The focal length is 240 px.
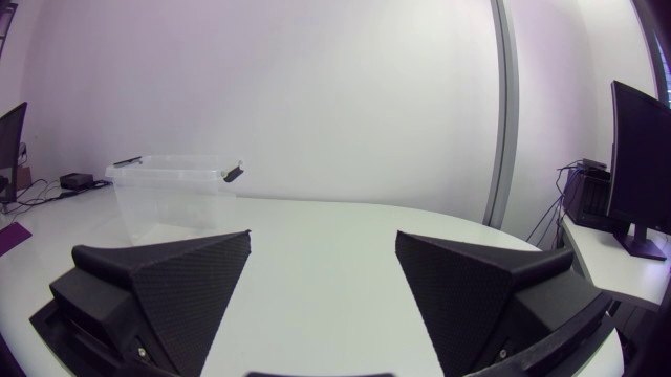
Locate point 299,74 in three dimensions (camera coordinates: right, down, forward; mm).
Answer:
(-87, -331, 725)

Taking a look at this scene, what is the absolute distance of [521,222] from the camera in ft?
2.753

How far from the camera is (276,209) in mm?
697

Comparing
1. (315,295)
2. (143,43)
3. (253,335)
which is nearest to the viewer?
(253,335)

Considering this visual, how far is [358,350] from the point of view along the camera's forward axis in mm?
231

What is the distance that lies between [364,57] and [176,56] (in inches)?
27.09

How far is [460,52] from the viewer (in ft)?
2.314

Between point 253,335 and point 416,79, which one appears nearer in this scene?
point 253,335

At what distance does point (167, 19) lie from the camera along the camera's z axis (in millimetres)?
635

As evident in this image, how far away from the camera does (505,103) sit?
0.529 meters

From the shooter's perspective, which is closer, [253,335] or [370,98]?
[253,335]

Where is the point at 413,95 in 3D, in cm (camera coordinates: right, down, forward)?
(30.1, -27.7, 74.9)

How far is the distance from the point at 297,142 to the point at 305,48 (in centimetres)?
32.0

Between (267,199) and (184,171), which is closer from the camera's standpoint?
(184,171)

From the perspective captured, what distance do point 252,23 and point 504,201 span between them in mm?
1000

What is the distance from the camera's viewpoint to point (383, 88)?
0.743m

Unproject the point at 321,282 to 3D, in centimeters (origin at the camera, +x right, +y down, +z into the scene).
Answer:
(-0.8, 17.8, 37.4)

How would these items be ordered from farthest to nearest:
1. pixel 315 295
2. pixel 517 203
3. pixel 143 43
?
pixel 517 203 → pixel 143 43 → pixel 315 295

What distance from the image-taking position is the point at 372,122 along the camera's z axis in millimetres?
770

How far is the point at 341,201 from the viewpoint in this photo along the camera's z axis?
2.712 ft

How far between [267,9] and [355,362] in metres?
0.934

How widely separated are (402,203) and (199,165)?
671mm

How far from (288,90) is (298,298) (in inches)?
24.71
